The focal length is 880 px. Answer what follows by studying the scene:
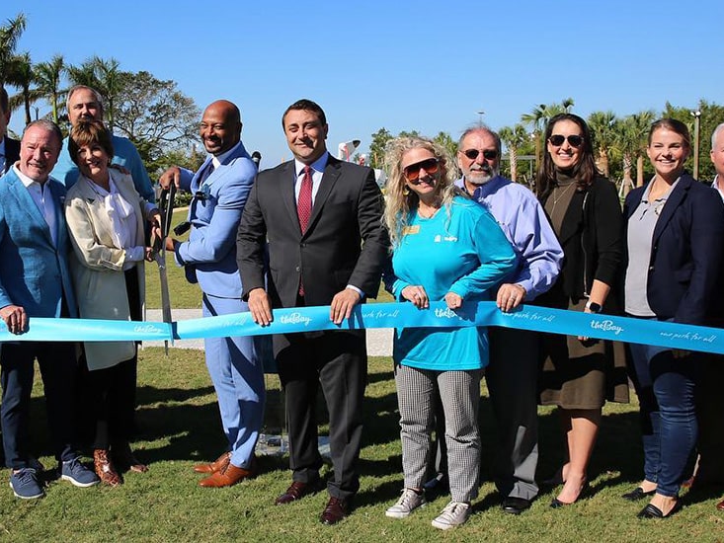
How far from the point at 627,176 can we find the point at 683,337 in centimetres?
2246

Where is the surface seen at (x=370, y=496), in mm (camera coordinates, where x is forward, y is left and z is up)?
(5054, -46, -1281)

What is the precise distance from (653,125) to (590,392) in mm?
1470

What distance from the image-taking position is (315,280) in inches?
183

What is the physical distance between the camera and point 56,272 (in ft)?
16.0

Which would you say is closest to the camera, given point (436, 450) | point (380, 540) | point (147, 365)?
point (380, 540)

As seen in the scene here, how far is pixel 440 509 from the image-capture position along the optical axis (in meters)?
4.81

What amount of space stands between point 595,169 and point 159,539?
301 centimetres

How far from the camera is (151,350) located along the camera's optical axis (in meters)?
9.72

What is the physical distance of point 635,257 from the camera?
483cm

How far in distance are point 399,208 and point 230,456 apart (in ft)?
6.56

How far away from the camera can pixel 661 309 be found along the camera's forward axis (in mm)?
4702

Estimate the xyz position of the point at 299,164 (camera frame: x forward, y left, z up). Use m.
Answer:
(4.75, 0.34, 0.58)

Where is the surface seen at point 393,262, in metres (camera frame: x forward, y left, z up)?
(4.59, -0.16, 0.05)

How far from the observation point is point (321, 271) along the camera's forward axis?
4.64m

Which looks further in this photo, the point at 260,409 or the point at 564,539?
the point at 260,409

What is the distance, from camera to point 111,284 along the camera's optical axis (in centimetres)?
510

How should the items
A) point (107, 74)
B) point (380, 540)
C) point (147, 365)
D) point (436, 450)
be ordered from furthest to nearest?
1. point (107, 74)
2. point (147, 365)
3. point (436, 450)
4. point (380, 540)

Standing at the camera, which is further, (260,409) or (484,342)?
(260,409)

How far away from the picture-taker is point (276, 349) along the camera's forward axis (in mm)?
4813

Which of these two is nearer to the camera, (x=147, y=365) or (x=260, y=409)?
(x=260, y=409)

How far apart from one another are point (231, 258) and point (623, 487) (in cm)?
264

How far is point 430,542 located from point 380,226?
159 centimetres
